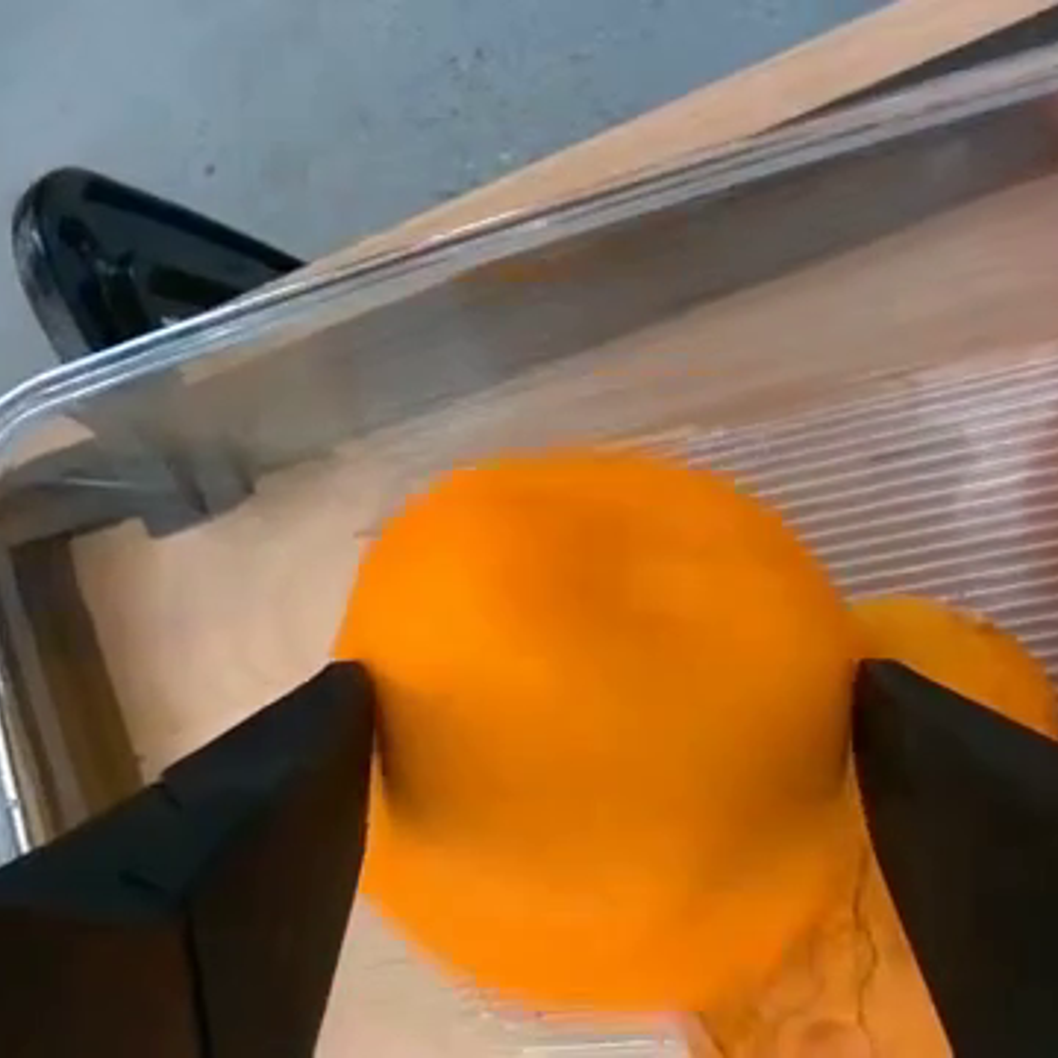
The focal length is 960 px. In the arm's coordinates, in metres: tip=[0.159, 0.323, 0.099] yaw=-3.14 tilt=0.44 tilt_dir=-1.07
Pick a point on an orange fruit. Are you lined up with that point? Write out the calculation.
Orange fruit: pixel (586, 703)
Spot straight below the gripper: (596, 705)
Offset right in the picture: about 0.001 m
Offset up in the picture: about 0.002 m
Picture right, in the arm's axes = (cos(yaw), sin(yaw)) = (cos(-3.14), sin(-3.14)) = (-1.000, -0.002)
Picture up, in the arm's axes = (-sin(yaw), cos(yaw)) = (0.002, -1.000)
Move = offset right * picture right + offset up * picture up = 0.001 * (-1.000, -0.002) + 0.002 * (0.002, -1.000) = (-0.001, -0.002) m
Goal = tip + move = (0.159, 0.323) + (-0.001, -0.002) = (0.158, 0.321) m
Length of the move = sqrt((-0.001)^2 + (-0.002)^2) = 0.002 m
Lined up (within 0.02 m)? 0.002 < 0.02, so yes
